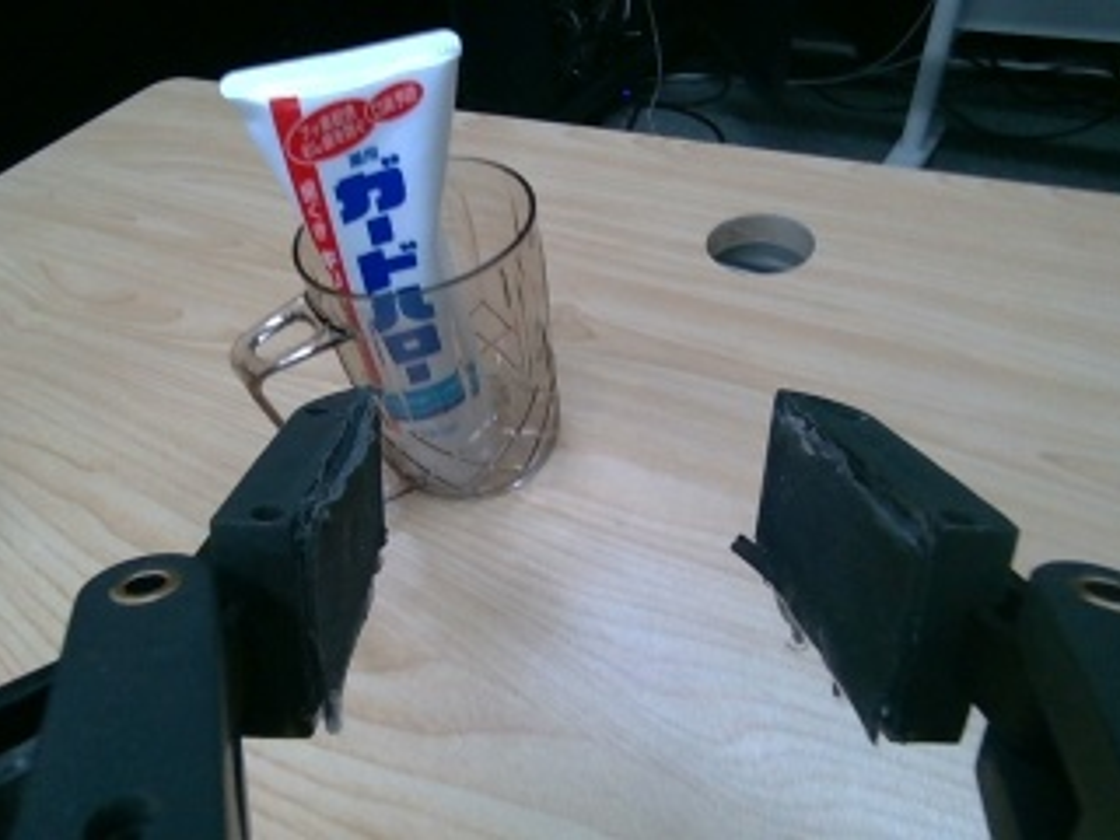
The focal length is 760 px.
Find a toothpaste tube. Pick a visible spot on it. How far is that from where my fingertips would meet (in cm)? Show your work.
Where the fingertips would meet: pixel (570, 464), depth ≈ 11.2 cm
Toothpaste tube: pixel (348, 110), depth ≈ 19.2 cm
Forward = object depth - fingertip depth = 19.2 - 11.2 = 8.0 cm
Right of the fingertips ≈ -5.0 cm
Down from the fingertips ≈ -8.5 cm
Distance = √(forward² + right² + down²) = √(8.0² + (-5.0)² + (-8.5)²) = 12.7 cm
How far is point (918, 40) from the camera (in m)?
1.615
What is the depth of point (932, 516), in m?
0.071
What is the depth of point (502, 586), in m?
0.259
